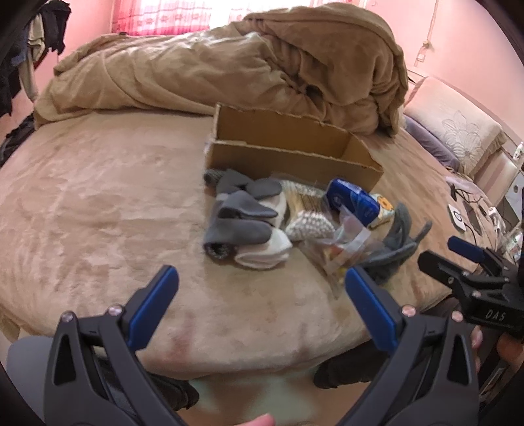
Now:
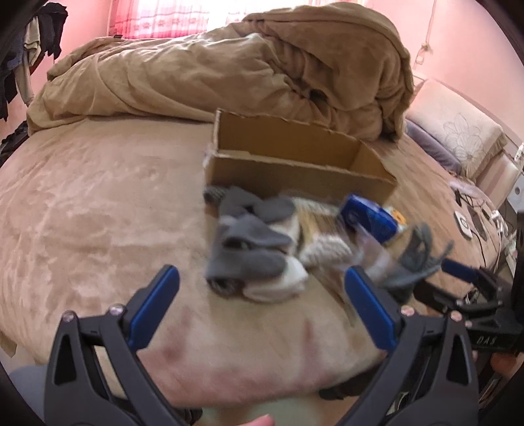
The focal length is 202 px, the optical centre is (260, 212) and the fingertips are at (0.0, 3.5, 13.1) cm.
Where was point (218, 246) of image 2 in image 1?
[214, 217]
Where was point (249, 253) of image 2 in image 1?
[240, 221]
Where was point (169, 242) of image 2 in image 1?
[172, 217]
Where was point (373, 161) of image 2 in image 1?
[362, 151]
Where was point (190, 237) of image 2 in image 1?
[191, 212]
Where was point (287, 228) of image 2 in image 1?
[274, 205]
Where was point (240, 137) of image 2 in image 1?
[237, 128]
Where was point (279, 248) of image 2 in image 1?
[267, 221]
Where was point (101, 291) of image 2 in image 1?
[110, 259]
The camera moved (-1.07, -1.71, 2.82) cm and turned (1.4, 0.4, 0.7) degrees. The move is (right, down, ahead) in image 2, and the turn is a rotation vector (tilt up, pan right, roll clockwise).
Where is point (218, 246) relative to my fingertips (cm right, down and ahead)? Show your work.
In image 1: (214, 217)
Lens distortion: small
Corrected for the turn = (214, 217) rotated by (-1.4, -0.4, -0.7) degrees = (213, 223)
Disparity in y = 223 - 246 = -23 px
Pixels from centre = 223 - 212 = 11 px
Depth = (focal length × move down - pixels from centre × move ahead) / disparity = (202 × (-1.71) - 11 × 2.82) / (-23) = (-345.42 - 31.02) / (-23) = -376.44 / (-23) = 16.4 cm
Right of the camera = (x - centre x) × depth / focal length = (218 - 260) × 16.4 / 202 = -3.4 cm
Down from the camera = (y - centre y) × depth / focal length = (246 - 212) × 16.4 / 202 = 2.8 cm
Offset = (right, down, depth) - fingertips = (-3.4, 2.8, 16.4) - (0.0, 3.5, 13.1) = (-3.4, -0.7, 3.3) cm
Would closing now pinch that exact spot? no
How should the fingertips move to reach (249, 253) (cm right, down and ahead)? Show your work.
In image 1: (240, 221)
Lens distortion: small
Corrected for the turn = (240, 221) rotated by (-1.4, -0.4, -0.7) degrees = (239, 226)
Disparity in y = 226 - 253 = -27 px
Pixels from centre = 226 - 212 = 14 px
Depth = (focal length × move down - pixels from centre × move ahead) / disparity = (202 × (-1.71) - 14 × 2.82) / (-27) = (-345.42 - 39.48) / (-27) = -384.9 / (-27) = 14.3 cm
Right of the camera = (x - centre x) × depth / focal length = (249 - 260) × 14.3 / 202 = -0.8 cm
Down from the camera = (y - centre y) × depth / focal length = (253 - 212) × 14.3 / 202 = 2.9 cm
Offset = (right, down, depth) - fingertips = (-0.8, 2.9, 14.3) - (0.0, 3.5, 13.1) = (-0.8, -0.6, 1.2) cm
Would closing now pinch that exact spot? maybe
